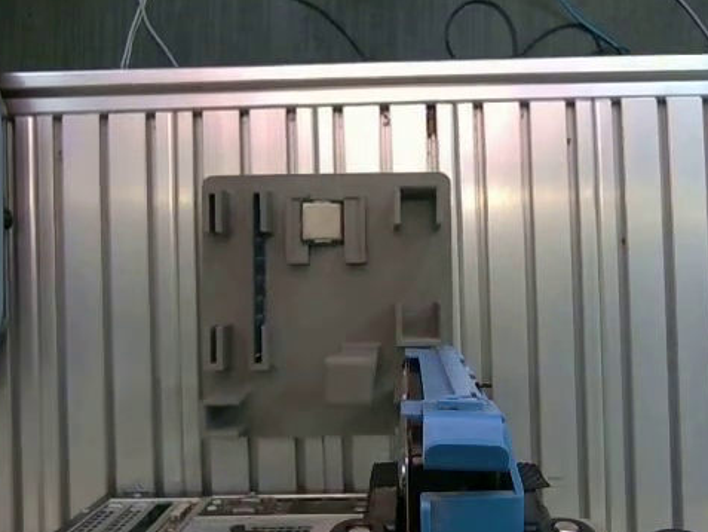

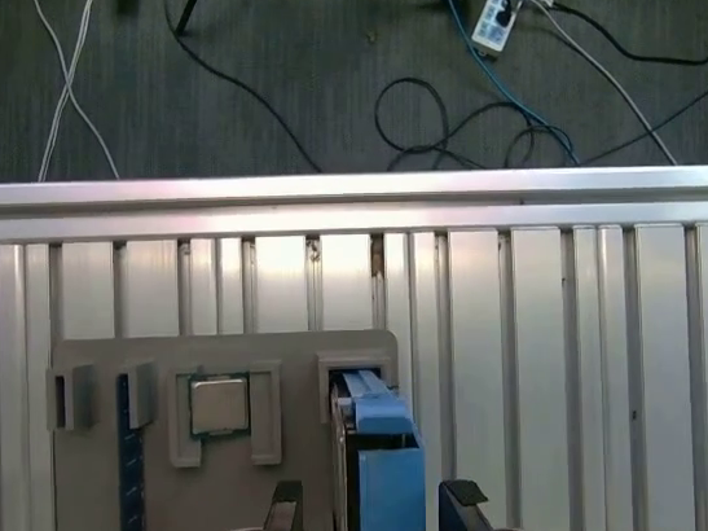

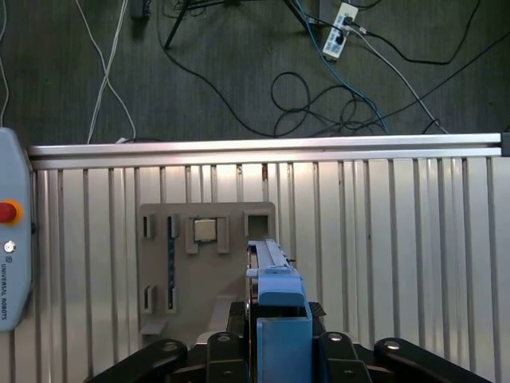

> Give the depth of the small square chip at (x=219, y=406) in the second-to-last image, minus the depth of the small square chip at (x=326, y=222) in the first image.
-7.3in
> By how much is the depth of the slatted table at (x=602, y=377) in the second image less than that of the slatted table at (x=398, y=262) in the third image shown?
6.8in
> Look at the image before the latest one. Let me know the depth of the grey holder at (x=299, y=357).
approximately 12.1in
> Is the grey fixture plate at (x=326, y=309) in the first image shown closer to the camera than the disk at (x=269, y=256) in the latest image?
no
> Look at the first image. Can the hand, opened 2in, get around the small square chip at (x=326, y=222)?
yes
